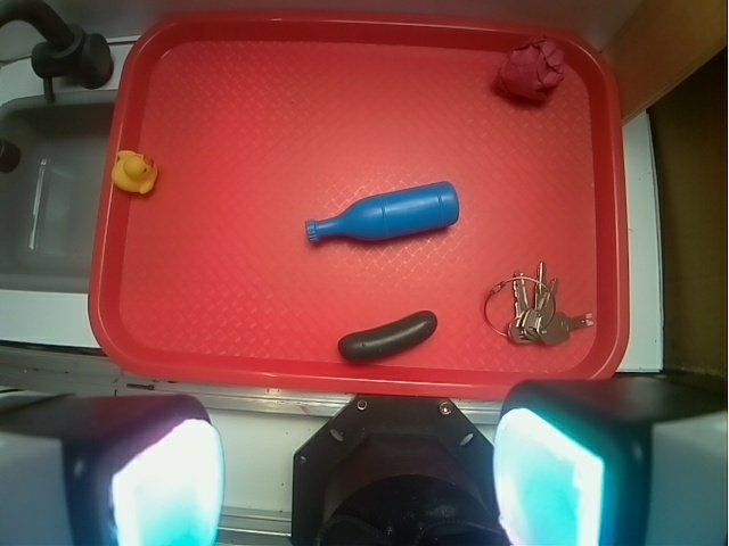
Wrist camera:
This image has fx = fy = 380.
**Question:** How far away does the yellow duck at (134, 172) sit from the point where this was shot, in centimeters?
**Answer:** 28 centimeters

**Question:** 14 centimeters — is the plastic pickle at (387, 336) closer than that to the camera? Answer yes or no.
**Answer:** no

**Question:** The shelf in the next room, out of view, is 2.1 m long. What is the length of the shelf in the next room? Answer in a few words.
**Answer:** 2.1 m

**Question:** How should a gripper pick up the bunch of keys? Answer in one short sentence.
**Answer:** Grasp the metal ring gently and lift slowly so the keys don't snag.

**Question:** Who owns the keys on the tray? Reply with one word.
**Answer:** Unknown

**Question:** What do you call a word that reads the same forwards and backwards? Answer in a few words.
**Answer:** A palindrome

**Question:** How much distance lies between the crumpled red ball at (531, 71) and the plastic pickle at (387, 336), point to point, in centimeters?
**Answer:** 23 centimeters

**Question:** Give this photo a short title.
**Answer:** Small objects on a red tray

